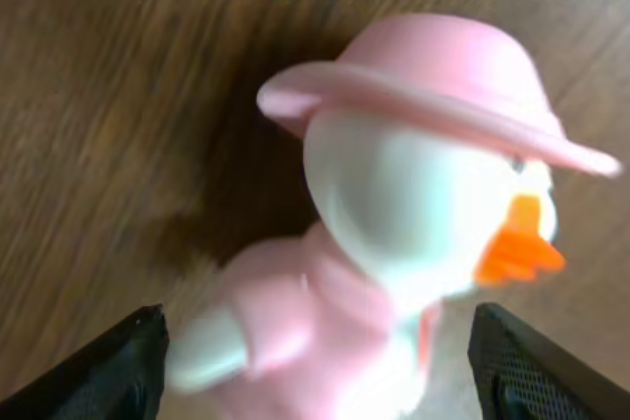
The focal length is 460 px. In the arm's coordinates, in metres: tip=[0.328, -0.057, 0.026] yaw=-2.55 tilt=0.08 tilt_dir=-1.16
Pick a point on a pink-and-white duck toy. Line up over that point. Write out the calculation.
Pink-and-white duck toy: pixel (425, 124)
Spot straight below the gripper: (317, 329)
Offset right in the image ≈ 0.018 m
Offset up in the image ≈ 0.046 m
Image right, in the arm's axes = (cos(yaw), sin(yaw)) = (cos(-2.55), sin(-2.55)) = (-0.830, -0.558)
Image up, in the arm's axes = (-sin(yaw), cos(yaw)) = (0.558, -0.830)
Move = offset right * image right + offset up * image up = 0.018 * (-0.830, -0.558) + 0.046 * (0.558, -0.830) = (0.011, -0.048) m
Target = tip + move = (0.328, -0.057) + (0.011, -0.048) = (0.339, -0.105) m
Distance to move = sqrt(0.011^2 + (-0.048)^2) = 0.049 m
Lined up before the move (within 0.02 m)? 0.049 >= 0.02, so no
